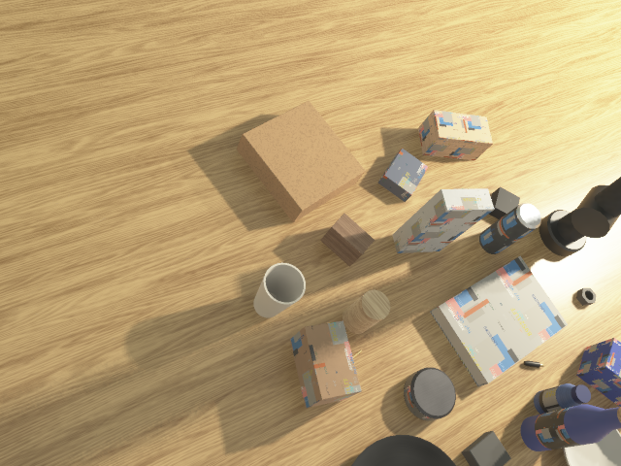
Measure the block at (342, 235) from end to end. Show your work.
True size ≈ 7.1 cm
Edge pixels: (332, 226), (362, 253)
Size in the image = √((362 - 332)² + (253 - 226)²) = 40 px
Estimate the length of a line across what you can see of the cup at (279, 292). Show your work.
True size ≈ 9.6 cm
Edge pixels: (267, 317), (293, 266)
Size in the image = √((293 - 267)² + (317 - 266)²) = 57 px
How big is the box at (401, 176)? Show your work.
True size ≈ 8.8 cm
Edge pixels: (391, 193), (414, 158)
Size in the image = √((414 - 391)² + (193 - 158)²) = 42 px
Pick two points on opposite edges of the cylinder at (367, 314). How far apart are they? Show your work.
True size ≈ 4.7 cm
Edge pixels: (358, 300), (374, 324)
Size in the image = √((374 - 358)² + (324 - 300)²) = 29 px
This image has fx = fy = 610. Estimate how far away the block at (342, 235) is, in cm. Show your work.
Distance from the camera = focal length × true size / size in the image = 610 × 7.1 / 40 = 108.3 cm
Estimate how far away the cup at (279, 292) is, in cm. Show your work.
Distance from the camera = focal length × true size / size in the image = 610 × 9.6 / 57 = 102.7 cm
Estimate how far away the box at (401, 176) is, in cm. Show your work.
Distance from the camera = focal length × true size / size in the image = 610 × 8.8 / 42 = 127.8 cm
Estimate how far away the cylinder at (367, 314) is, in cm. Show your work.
Distance from the camera = focal length × true size / size in the image = 610 × 4.7 / 29 = 98.9 cm
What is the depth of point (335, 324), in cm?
97.1
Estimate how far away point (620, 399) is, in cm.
115.8
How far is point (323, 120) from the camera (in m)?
1.164
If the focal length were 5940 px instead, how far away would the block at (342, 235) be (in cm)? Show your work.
Distance from the camera = focal length × true size / size in the image = 5940 × 7.1 / 40 = 1054.3 cm
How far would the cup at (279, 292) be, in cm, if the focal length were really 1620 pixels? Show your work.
Distance from the camera = focal length × true size / size in the image = 1620 × 9.6 / 57 = 272.8 cm
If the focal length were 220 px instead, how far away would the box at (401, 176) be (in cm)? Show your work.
Distance from the camera = focal length × true size / size in the image = 220 × 8.8 / 42 = 46.1 cm
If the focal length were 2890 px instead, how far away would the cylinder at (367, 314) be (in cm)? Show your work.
Distance from the camera = focal length × true size / size in the image = 2890 × 4.7 / 29 = 468.4 cm
